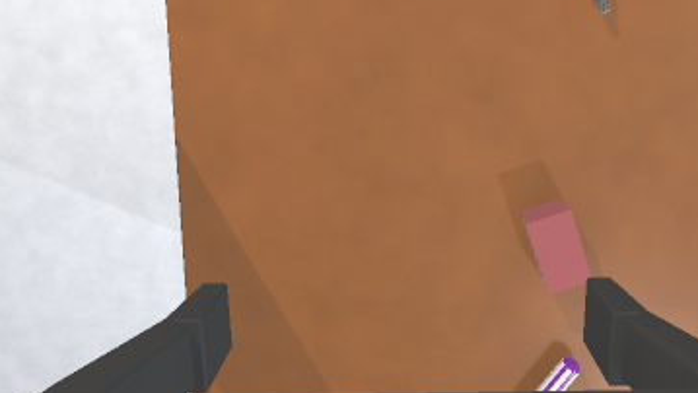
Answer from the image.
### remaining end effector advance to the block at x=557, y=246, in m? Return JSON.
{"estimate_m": 0.277}

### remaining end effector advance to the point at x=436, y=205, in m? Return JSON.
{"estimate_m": 0.305}

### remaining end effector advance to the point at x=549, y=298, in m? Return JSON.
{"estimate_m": 0.308}

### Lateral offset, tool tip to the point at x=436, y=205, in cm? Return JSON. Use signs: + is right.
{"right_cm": 2.4}

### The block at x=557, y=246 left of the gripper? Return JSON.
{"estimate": false}

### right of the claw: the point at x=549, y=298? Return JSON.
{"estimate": true}

